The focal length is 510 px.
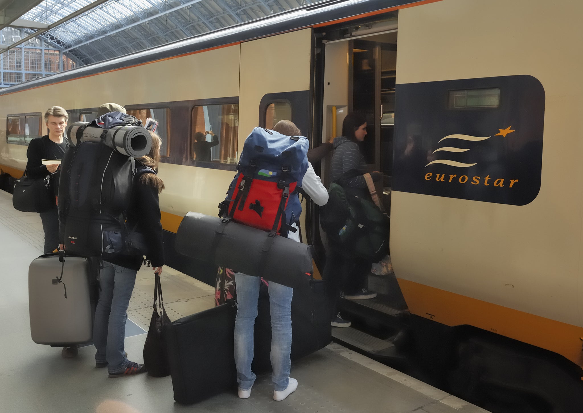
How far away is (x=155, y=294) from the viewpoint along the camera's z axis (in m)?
3.41

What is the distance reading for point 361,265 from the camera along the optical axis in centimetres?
473

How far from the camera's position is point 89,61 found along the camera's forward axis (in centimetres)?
4294

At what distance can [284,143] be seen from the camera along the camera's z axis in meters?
2.94

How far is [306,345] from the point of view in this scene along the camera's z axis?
359 centimetres

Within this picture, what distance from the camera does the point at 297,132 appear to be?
129 inches

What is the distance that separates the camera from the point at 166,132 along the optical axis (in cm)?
630

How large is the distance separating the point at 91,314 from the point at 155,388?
700mm

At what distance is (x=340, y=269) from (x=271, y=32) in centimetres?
222

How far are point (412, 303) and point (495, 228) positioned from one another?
98cm

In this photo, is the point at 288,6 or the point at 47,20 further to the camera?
the point at 47,20

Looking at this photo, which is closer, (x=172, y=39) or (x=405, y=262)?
(x=405, y=262)

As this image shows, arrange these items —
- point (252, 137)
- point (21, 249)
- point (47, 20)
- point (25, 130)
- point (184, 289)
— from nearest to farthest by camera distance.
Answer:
point (252, 137), point (184, 289), point (21, 249), point (25, 130), point (47, 20)

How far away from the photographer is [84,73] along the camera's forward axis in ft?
28.3

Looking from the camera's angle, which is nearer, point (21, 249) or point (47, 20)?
point (21, 249)

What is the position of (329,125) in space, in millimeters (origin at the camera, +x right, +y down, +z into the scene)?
(331, -703, 4402)

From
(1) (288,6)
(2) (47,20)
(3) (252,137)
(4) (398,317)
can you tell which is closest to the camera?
(3) (252,137)

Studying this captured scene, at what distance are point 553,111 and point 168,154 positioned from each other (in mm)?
4665

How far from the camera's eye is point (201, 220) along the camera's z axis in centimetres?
301

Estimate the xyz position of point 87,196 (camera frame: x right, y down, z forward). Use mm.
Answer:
(-1253, -64, 3129)

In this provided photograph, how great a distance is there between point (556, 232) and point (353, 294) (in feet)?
7.69

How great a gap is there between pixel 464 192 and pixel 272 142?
3.90 feet

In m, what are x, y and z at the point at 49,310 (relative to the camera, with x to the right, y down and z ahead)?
(-1.67, 0.71, 3.51)
